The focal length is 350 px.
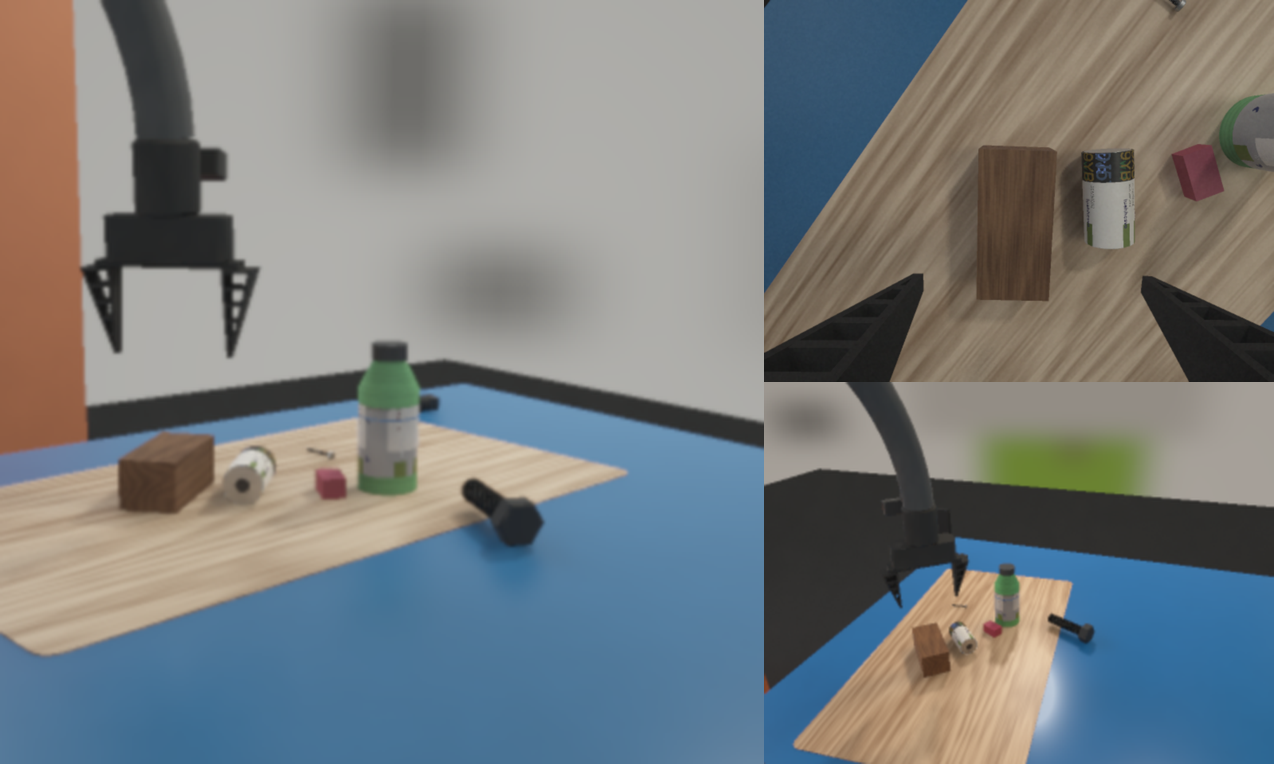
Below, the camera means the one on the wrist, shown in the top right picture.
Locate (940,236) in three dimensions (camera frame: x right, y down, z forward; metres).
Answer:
(-0.056, 0.032, 0.251)

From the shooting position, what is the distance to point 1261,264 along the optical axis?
0.861ft

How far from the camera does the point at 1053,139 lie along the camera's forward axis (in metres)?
0.24

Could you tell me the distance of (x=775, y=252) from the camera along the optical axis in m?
0.25

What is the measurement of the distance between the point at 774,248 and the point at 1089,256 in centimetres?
22.6

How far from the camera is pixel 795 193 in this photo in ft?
0.80

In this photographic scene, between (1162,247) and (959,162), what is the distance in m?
0.16

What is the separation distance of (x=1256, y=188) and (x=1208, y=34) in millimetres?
113

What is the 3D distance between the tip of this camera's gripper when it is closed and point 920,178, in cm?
13.5

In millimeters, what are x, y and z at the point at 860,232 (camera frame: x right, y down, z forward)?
(-112, 30, 249)

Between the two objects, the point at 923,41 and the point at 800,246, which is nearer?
the point at 923,41

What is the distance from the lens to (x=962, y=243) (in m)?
0.25

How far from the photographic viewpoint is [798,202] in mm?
245

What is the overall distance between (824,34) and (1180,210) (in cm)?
26.7

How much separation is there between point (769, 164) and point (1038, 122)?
185 mm

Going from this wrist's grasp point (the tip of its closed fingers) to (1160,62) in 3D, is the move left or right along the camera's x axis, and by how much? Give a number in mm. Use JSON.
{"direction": "right", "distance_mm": 89}

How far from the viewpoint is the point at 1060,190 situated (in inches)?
9.76

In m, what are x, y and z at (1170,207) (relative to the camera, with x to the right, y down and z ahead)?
(0.109, 0.012, 0.253)

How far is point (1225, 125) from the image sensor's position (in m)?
0.24

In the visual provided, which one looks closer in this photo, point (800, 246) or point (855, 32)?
point (855, 32)

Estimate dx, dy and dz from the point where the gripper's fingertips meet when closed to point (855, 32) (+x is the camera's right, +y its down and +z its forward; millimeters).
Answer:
(-111, -138, 87)

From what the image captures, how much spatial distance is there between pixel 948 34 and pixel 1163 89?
0.15 metres

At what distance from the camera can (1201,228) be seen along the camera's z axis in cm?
25.6
